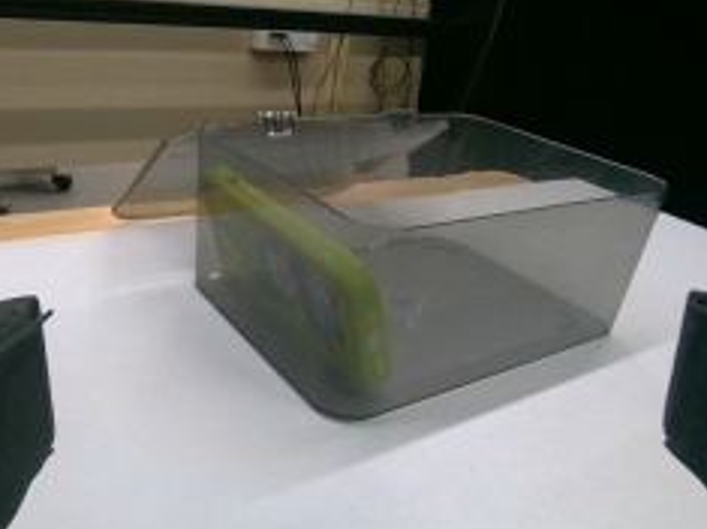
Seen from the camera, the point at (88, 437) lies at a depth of 26.5 centimeters.
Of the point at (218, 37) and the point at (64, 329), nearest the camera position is the point at (64, 329).
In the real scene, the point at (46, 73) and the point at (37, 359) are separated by 143.8 centimeters, point to point.
